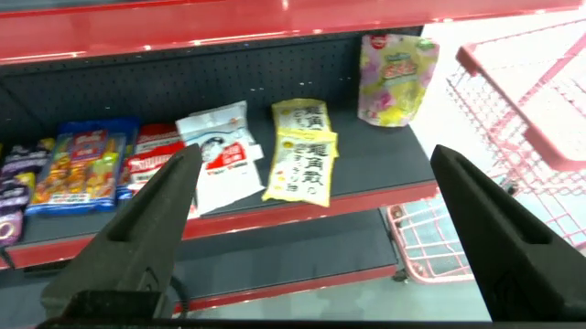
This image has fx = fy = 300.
> Camera distance of point [40, 18], in metres? Just the number.
0.255
> From the camera's point of view, is the pale green bag at pixel [395, 78] or point [214, 26] farther away?
pale green bag at pixel [395, 78]
> How far from point [193, 136] is the pale green bag at pixel [395, 78], in metres? Just the number.
0.455
> How far is point [287, 114] from where the picture was taken, in metres? Just the number.
0.731
> Does the camera see point [310, 260] at a greater distance than point [114, 26]? True or false?
True
> Could you check if point [113, 159] is closer to the camera than 1.2 metres? True or false?
True
